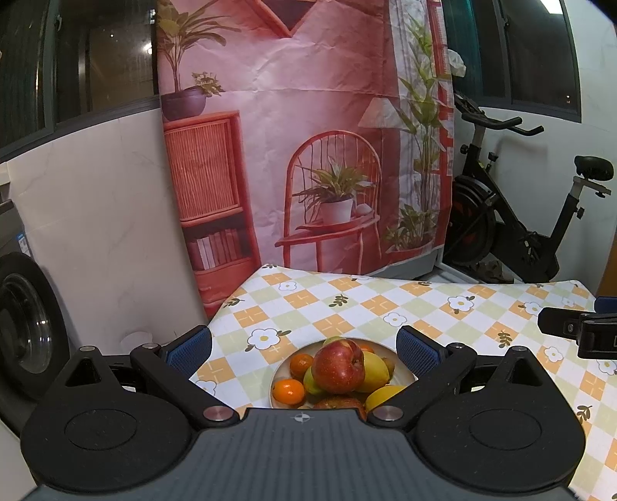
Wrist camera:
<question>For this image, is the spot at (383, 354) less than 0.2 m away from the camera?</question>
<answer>no</answer>
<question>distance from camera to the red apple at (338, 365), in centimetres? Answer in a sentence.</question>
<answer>The depth of the red apple at (338, 365) is 29.0 cm.</answer>
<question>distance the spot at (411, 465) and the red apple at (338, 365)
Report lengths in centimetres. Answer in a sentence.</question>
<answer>The distance of the spot at (411, 465) from the red apple at (338, 365) is about 25.9 cm.</answer>
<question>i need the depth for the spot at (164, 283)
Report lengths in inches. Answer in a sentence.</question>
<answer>Looking through the camera, the spot at (164, 283) is about 42.3 in away.</answer>
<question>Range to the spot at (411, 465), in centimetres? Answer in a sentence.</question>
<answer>Looking through the camera, the spot at (411, 465) is about 4.2 cm away.</answer>
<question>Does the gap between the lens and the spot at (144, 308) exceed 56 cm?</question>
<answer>yes</answer>
